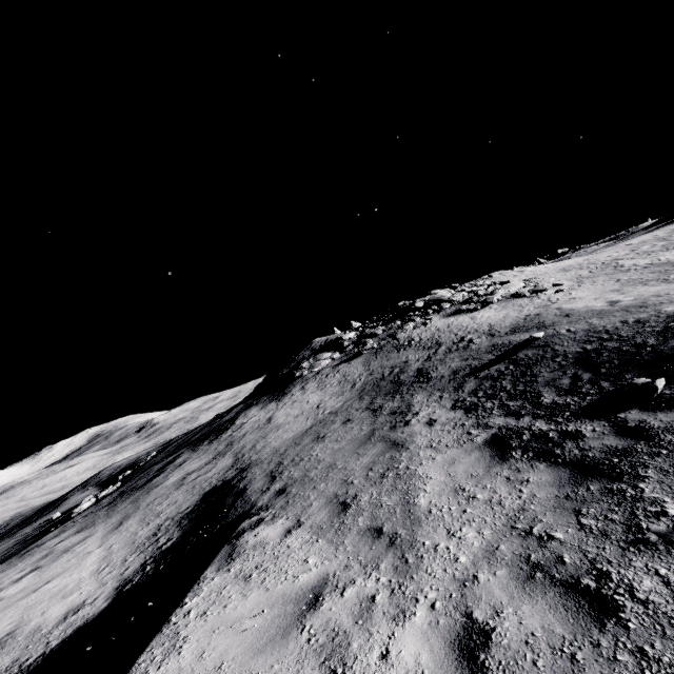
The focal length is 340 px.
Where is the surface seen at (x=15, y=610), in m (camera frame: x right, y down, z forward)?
(-7.57, 6.43, 7.93)

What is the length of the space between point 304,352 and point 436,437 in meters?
26.4

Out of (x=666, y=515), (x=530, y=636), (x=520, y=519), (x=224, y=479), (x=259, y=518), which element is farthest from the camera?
(x=224, y=479)

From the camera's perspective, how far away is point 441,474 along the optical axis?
5855 mm

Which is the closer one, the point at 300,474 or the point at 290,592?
the point at 290,592

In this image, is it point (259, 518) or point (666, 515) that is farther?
point (259, 518)

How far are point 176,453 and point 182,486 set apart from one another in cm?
650

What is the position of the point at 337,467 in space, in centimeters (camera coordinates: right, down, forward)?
(1, 324, 841)

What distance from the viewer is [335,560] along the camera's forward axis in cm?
475

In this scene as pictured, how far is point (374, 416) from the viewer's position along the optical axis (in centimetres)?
1130

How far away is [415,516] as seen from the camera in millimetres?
4965

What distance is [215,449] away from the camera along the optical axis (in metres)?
15.5

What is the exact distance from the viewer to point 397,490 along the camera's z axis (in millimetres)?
5945

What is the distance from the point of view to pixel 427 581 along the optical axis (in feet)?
12.2

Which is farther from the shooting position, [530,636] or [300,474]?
[300,474]

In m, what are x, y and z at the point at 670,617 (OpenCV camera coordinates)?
(2.38, 2.01, 2.41)

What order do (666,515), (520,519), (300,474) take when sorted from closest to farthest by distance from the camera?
(666,515) < (520,519) < (300,474)

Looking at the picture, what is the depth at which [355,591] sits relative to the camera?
3951 mm

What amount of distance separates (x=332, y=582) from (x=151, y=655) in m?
2.12

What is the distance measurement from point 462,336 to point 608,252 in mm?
22524

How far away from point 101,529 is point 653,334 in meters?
17.2

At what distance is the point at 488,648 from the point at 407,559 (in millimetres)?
1518

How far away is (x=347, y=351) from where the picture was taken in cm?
2408
